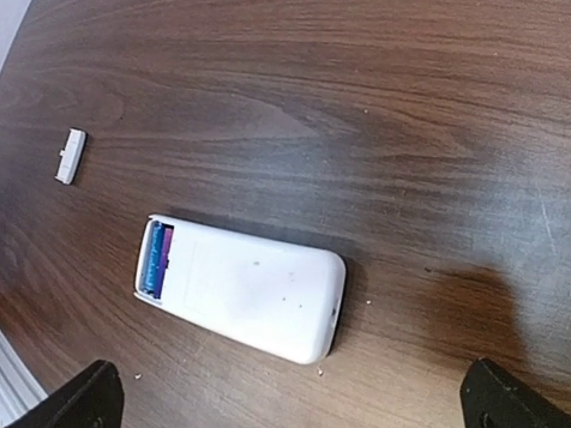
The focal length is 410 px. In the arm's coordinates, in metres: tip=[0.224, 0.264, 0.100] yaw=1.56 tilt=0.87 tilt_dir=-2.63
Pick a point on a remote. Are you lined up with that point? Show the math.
Remote: at (239, 297)
Going straight down, the gripper lands at: (398, 348)
Offset right in the picture ≈ -0.072 m
Offset up in the picture ≈ 0.025 m
Picture right, in the arm's axes = (cos(yaw), sin(yaw)) = (cos(1.56), sin(1.56)) = (0.011, 1.000)
Picture up, in the arm's axes = (-sin(yaw), cos(yaw)) = (-1.000, 0.011)
Move = offset right · picture right + offset up · picture up = -0.072 · (0.011, 1.000) + 0.025 · (-1.000, 0.011) = (-0.026, -0.072) m
Target = tip + move = (0.224, 0.264) + (-0.026, -0.072) = (0.198, 0.192) m
Length of the move = √((-0.026)² + (-0.072)²) = 0.077 m
Lined up (within 0.02 m)? 0.077 ≥ 0.02, so no
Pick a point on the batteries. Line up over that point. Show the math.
Batteries: at (156, 258)
Going straight down, the gripper lands at: (398, 348)
Offset right in the picture ≈ -0.139 m
Offset up in the picture ≈ 0.049 m
Picture right, in the arm's axes = (cos(yaw), sin(yaw)) = (cos(1.56), sin(1.56)) = (0.011, 1.000)
Picture up, in the arm's axes = (-sin(yaw), cos(yaw)) = (-1.000, 0.011)
Move = offset right · picture right + offset up · picture up = -0.139 · (0.011, 1.000) + 0.049 · (-1.000, 0.011) = (-0.051, -0.138) m
Target = tip + move = (0.224, 0.264) + (-0.051, -0.138) = (0.173, 0.126) m
Length of the move = √((-0.051)² + (-0.138)²) = 0.147 m
Lined up to begin with (within 0.02 m)? 0.147 ≥ 0.02, so no
